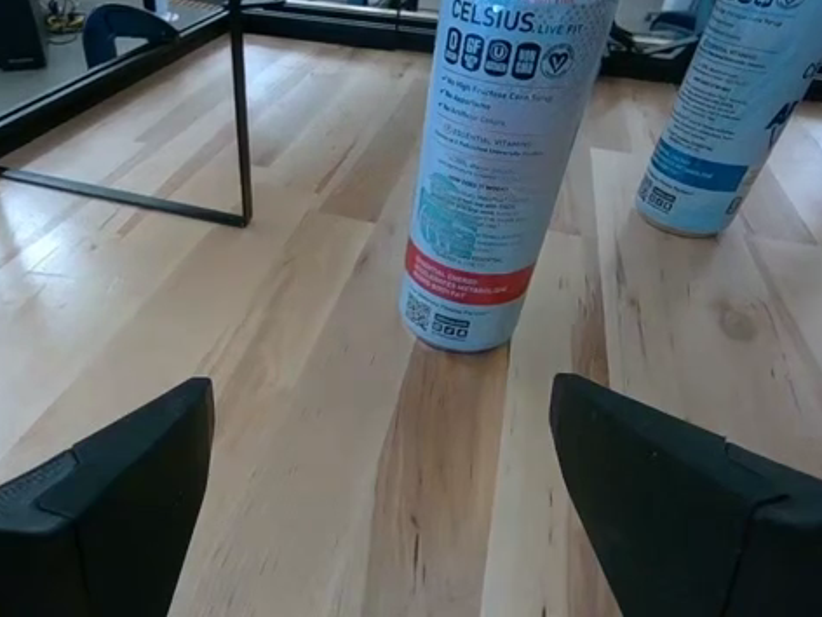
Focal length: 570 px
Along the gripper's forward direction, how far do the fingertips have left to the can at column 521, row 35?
About 0.094 metres.
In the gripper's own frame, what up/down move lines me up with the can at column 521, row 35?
0.075 metres up.
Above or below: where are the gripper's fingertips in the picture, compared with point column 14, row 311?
Below.
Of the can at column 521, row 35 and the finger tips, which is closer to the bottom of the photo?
The finger tips.
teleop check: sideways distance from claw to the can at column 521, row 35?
0.048 metres to the right.
